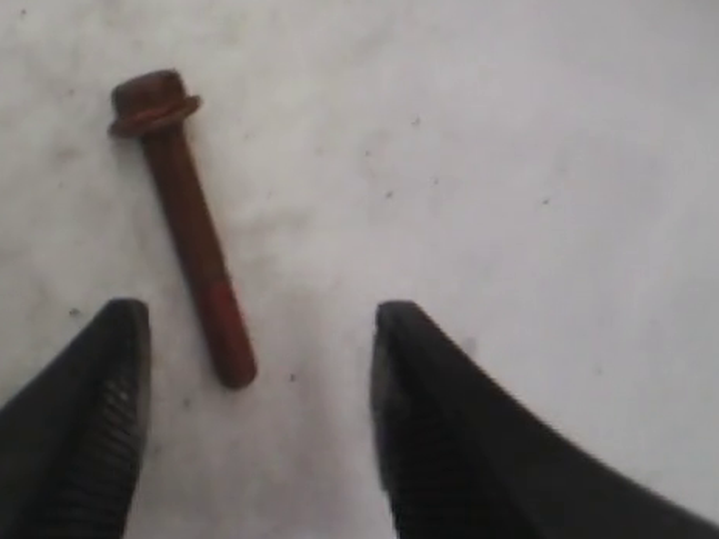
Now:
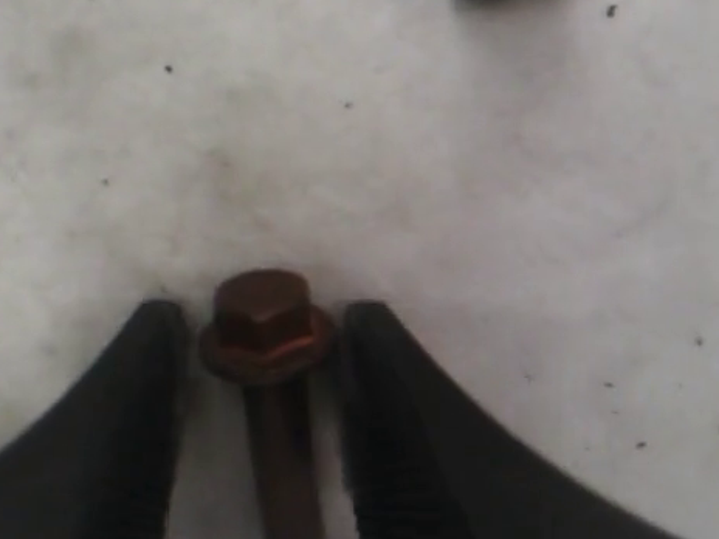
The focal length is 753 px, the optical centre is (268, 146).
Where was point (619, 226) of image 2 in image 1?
[365, 43]
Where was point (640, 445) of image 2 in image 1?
[391, 192]
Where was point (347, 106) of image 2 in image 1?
out of view
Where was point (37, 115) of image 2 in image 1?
out of view
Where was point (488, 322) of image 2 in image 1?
[292, 111]
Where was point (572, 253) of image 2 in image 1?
[339, 61]
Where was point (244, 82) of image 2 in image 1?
out of view
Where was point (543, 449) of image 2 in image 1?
[332, 199]
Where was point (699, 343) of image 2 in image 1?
[418, 120]
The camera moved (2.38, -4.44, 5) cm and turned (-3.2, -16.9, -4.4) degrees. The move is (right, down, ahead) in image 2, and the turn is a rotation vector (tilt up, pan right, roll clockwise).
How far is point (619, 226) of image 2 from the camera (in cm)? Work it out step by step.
Same point in image 1: (365, 43)
Lens distortion: small
Without the rotation = (365, 43) rotated by (3.2, 16.9, 4.4) degrees = (620, 6)
Shift in y = 6 - 226 = -220 px
Pixels from centre = 6 - 146 = -140 px
Depth = (focal length * move down - pixels from centre * move ahead) / shift = (753 * (-4.44) - (-140) * 5) / (-220) = (-3343.32 - (-700)) / (-220) = -2643.32 / (-220) = 12.0 cm
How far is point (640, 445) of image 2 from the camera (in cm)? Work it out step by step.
Same point in image 1: (391, 192)
Lens distortion: small
Without the rotation = (391, 192) rotated by (3.2, 16.9, 4.4) degrees = (635, 171)
Shift in y = 171 - 445 = -274 px
Pixels from centre = 171 - 146 = 25 px
Depth = (focal length * move down - pixels from centre * move ahead) / shift = (753 * (-4.44) - 25 * 5) / (-274) = (-3343.32 - 125) / (-274) = -3468.32 / (-274) = 12.7 cm
